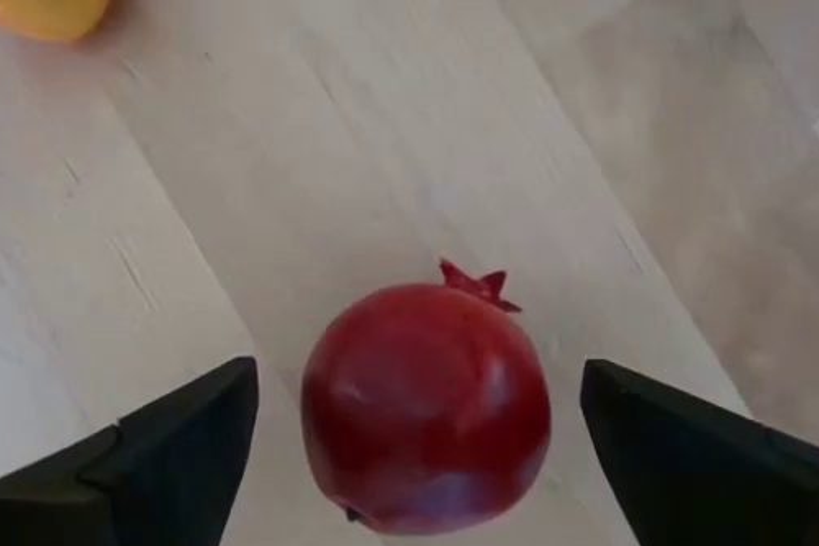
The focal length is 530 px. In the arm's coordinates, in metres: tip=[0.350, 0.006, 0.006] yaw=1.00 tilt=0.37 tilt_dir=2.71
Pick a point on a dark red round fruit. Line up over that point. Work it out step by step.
Dark red round fruit: pixel (426, 412)
Spot straight below the gripper: (426, 383)
Gap right in the image ≈ -0.001 m
Gap up in the image ≈ -0.001 m
Image right, in the arm's axes = (cos(yaw), sin(yaw)) = (cos(1.00), sin(1.00)) = (0.540, 0.841)
Image up, in the arm's axes = (-sin(yaw), cos(yaw)) = (-0.841, 0.540)
Move = gap right × image right + gap up × image up = -0.001 × (0.540, 0.841) + (-0.001) × (-0.841, 0.540) = (0.000, -0.001) m
Target = tip + move = (0.350, 0.006) + (0.000, -0.001) = (0.350, 0.005) m
Length of the move = √(0.000² + (-0.001)²) = 0.001 m
Lined up before moving (within 0.02 m)? 0.001 < 0.02, so yes
